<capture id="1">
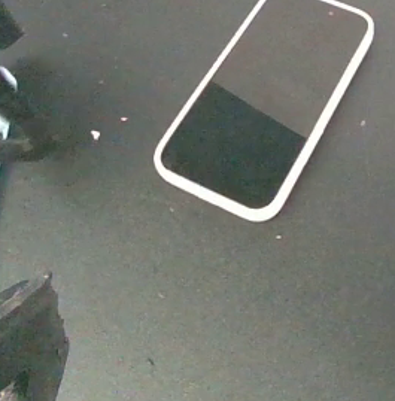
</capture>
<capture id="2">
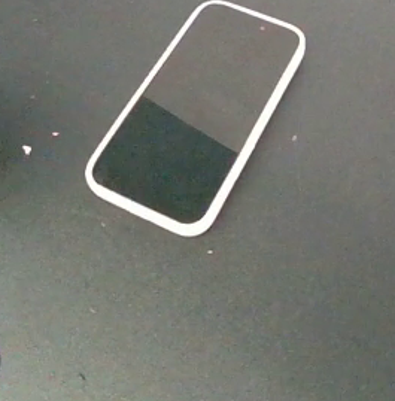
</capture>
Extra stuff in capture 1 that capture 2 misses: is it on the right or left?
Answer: left
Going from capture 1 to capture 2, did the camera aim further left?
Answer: no
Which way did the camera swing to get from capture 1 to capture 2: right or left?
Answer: right
